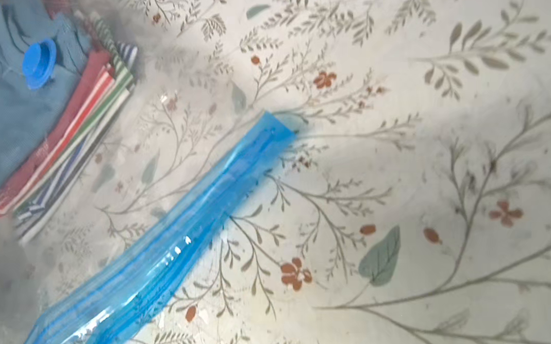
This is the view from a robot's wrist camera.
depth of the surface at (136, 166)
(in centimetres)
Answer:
~29.8 centimetres
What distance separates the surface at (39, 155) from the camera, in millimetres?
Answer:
~309 millimetres
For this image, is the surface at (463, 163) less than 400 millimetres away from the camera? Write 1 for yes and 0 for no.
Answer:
1
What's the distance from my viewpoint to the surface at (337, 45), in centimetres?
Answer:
~25.5 centimetres
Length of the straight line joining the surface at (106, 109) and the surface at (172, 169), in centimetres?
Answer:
~10.9 centimetres
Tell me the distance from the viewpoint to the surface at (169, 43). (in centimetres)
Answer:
~33.1 centimetres
